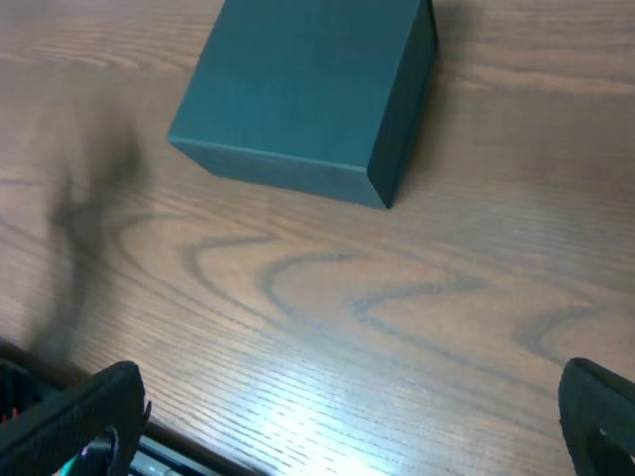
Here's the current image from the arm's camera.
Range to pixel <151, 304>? Roughly 18.0 inches.
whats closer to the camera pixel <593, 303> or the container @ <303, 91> pixel <593, 303>
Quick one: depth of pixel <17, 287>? Its depth is about 21.3 inches.
